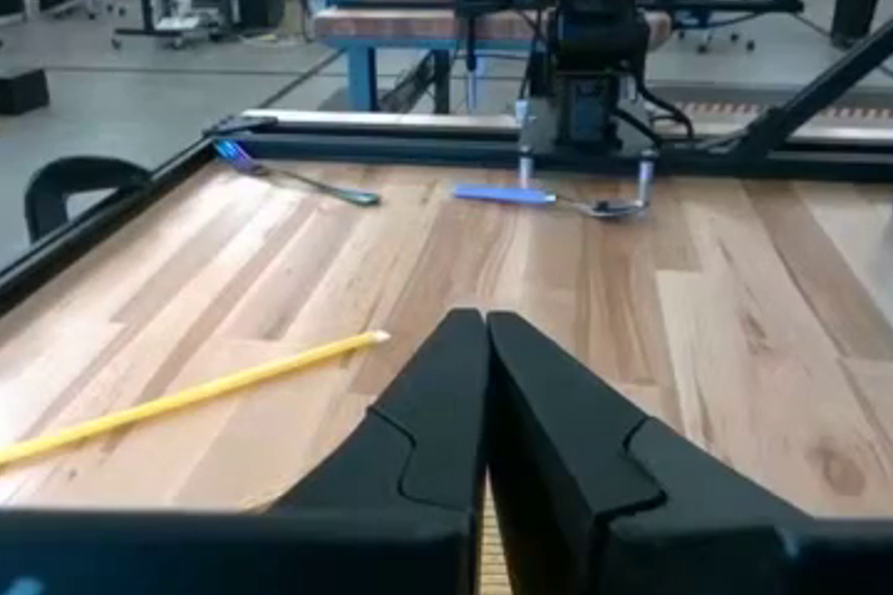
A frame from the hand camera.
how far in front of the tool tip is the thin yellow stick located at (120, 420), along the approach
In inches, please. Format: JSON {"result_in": 11.2}
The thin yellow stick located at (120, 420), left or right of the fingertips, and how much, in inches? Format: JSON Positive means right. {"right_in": -7.1}
